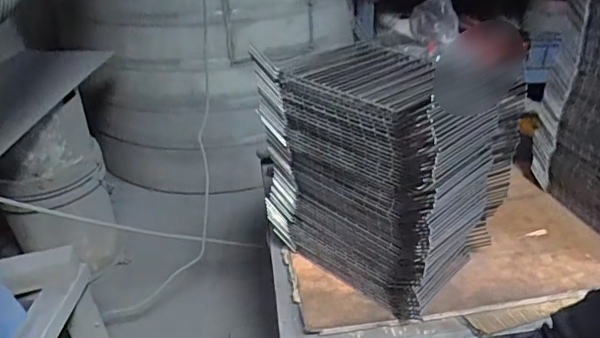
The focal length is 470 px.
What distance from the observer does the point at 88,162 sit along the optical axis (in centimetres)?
128.6

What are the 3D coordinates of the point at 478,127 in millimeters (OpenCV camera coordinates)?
(232, -54, 604)

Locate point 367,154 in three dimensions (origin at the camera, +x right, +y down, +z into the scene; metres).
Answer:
(0.085, -0.018, 0.587)

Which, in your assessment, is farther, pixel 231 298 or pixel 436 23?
pixel 436 23

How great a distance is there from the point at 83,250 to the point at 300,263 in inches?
35.88

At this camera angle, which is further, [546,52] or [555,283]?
[546,52]

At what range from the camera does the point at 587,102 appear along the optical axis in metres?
0.841

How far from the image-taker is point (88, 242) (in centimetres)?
138.5

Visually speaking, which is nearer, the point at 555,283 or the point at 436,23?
the point at 555,283

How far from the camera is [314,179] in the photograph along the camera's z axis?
0.681 m

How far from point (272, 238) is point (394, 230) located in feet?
0.956

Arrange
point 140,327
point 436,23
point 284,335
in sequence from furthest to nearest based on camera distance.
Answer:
1. point 436,23
2. point 140,327
3. point 284,335

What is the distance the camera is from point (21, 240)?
1.351 m

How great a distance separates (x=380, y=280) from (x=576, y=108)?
52.4cm

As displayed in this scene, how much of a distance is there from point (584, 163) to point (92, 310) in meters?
1.035

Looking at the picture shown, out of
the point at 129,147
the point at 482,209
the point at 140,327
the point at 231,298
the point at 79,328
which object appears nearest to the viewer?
the point at 482,209

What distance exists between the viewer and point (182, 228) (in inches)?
67.59

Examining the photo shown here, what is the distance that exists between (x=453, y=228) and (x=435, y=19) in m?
2.012

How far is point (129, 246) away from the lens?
4.658ft

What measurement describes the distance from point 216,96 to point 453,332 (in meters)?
1.069

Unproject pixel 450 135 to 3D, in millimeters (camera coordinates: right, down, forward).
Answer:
(181, -40, 558)

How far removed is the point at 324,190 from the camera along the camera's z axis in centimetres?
67.9

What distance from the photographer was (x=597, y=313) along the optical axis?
0.406m
